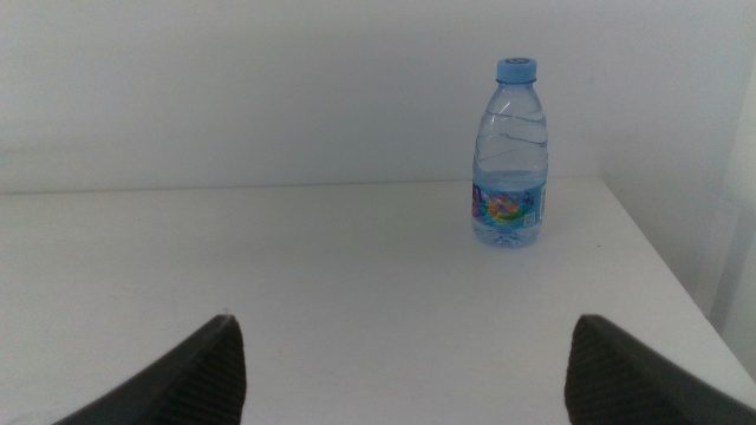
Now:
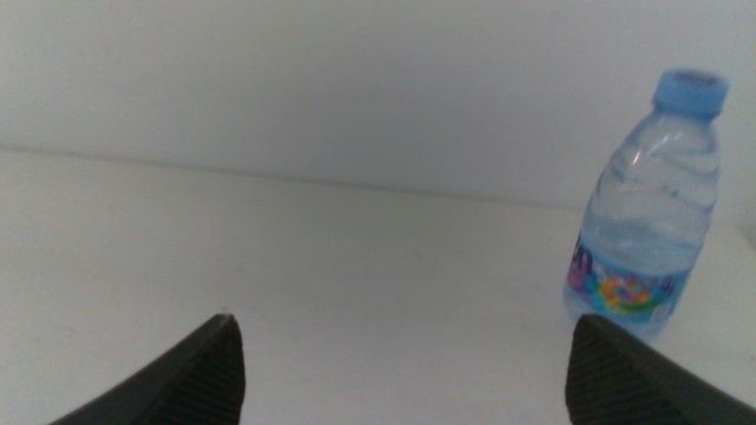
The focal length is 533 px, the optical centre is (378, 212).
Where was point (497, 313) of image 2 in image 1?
[429, 242]
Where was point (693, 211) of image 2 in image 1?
[534, 147]
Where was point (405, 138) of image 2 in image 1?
[354, 141]
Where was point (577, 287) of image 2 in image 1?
[476, 214]
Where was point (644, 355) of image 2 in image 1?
on the gripper
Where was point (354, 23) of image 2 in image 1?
[308, 59]
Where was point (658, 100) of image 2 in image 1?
[499, 80]
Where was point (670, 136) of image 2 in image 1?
[510, 101]
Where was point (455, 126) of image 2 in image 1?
[389, 127]
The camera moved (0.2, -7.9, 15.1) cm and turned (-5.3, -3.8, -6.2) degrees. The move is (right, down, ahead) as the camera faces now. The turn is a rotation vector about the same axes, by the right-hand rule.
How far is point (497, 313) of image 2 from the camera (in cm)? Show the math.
Same point in image 1: (429, 242)
Lens distortion: small
With the camera's turn undone = (429, 242) rotated by (5.3, 3.8, 6.2) degrees = (464, 200)
Disparity in y = 200 - 313 = -113 px
Pixels from centre = 200 - 212 = -12 px
Depth = (focal length × move down - pixels from centre × move ahead) / disparity = (533 × (-7.9) - (-12) × 15.1) / (-113) = (-4210.7 - (-181.2)) / (-113) = -4029.5 / (-113) = 35.7 cm
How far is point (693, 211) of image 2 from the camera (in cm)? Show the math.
Same point in image 1: (534, 147)
Lens distortion: small
With the camera's turn undone = (534, 147) rotated by (5.3, 3.8, 6.2) degrees = (585, 114)
Disparity in x = 585 - 693 = -108 px
Pixels from centre = 585 - 378 = 207 px
Depth = (focal length × move right - pixels from centre × move ahead) / disparity = (533 × 0.2 - 207 × 15.1) / (-108) = (106.6 - 3125.7) / (-108) = -3019.1 / (-108) = 28.0 cm
